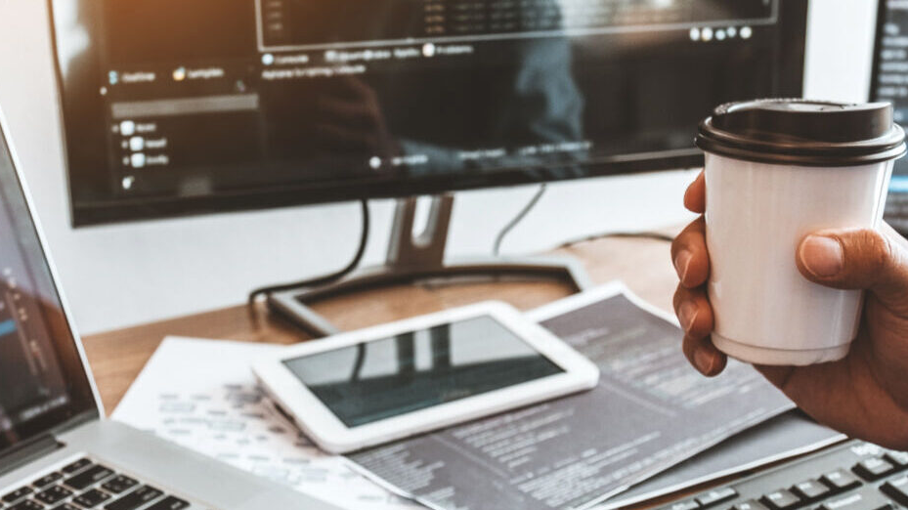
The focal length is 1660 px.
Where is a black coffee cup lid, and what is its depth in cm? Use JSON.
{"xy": [803, 131], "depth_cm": 66.3}
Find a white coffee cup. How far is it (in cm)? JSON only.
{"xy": [778, 211], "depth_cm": 69.1}
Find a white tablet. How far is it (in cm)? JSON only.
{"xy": [418, 375], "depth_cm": 100.2}
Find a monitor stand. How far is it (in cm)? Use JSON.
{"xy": [414, 264], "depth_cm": 120.4}
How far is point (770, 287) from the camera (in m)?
0.716
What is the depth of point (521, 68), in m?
1.075
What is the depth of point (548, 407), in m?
0.975
